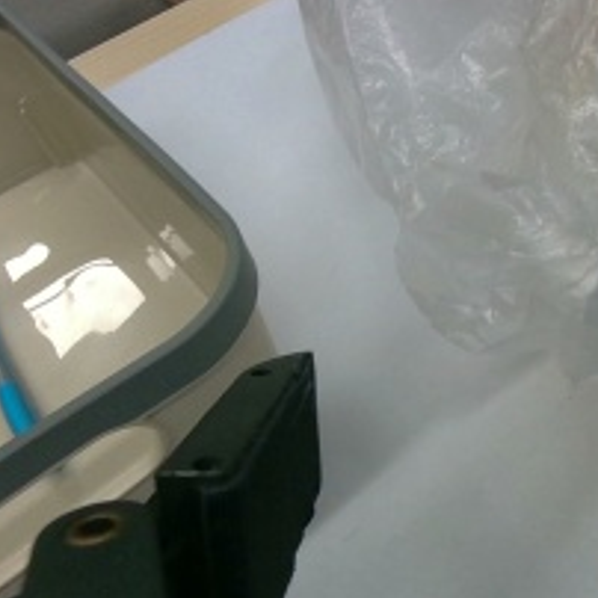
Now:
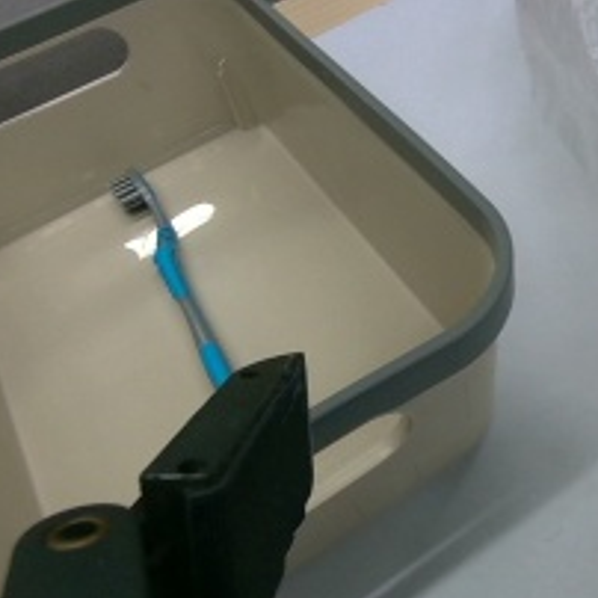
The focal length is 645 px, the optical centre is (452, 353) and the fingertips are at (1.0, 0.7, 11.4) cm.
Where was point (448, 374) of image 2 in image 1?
[188, 380]
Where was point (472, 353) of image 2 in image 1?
[212, 356]
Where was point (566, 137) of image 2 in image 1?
[348, 140]
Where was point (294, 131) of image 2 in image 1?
[100, 164]
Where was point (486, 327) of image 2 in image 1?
[224, 324]
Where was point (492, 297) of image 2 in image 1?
[224, 292]
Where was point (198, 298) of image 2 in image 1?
out of view
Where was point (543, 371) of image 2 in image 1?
[347, 374]
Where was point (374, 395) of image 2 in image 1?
[104, 407]
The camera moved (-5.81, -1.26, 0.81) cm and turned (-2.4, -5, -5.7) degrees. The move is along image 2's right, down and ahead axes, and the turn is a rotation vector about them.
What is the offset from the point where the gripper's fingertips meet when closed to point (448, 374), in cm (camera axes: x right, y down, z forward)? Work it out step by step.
In image 1: (188, 380)
Lens distortion: small
Corrected for the turn = (188, 380) rotated by (2.4, 5, 5.7) degrees = (252, 330)
Parallax in x = 252 - 448 = -196 px
Pixels from centre = 252 - 452 = -200 px
Depth = (focal length * move right - pixels from centre * move ahead) / parallax = (645 * (-5.81) - (-200) * 0.81) / (-196) = (-3747.45 - (-162)) / (-196) = -3585.45 / (-196) = 18.3 cm
Right of the camera = (x - centre x) * depth / focal length = (448 - 452) * 18.3 / 645 = -0.1 cm
Down from the camera = (y - centre y) * depth / focal length = (374 - 353) * 18.3 / 645 = 0.6 cm
From the fingertips = (right, down, depth) - fingertips = (-0.1, 0.6, 18.3) - (1.0, 0.7, 11.4) = (-1.1, -0.1, 6.9) cm
Would the fingertips close on that exact spot? no
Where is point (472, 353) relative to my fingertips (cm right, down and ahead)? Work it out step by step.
In image 1: (212, 356)
Lens distortion: small
Corrected for the turn = (212, 356) rotated by (2.4, 5, 5.7) degrees = (276, 309)
Parallax in x = 276 - 472 = -196 px
Pixels from centre = 276 - 452 = -176 px
Depth = (focal length * move right - pixels from centre * move ahead) / parallax = (645 * (-5.81) - (-176) * 0.81) / (-196) = (-3747.45 - (-142.56)) / (-196) = -3604.89 / (-196) = 18.4 cm
Right of the camera = (x - centre x) * depth / focal length = (472 - 452) * 18.4 / 645 = 0.6 cm
Down from the camera = (y - centre y) * depth / focal length = (353 - 353) * 18.4 / 645 = 0.0 cm
From the fingertips = (right, down, depth) - fingertips = (0.6, 0.0, 18.4) - (1.0, 0.7, 11.4) = (-0.4, -0.7, 7.0) cm
Would the fingertips close on that exact spot? no
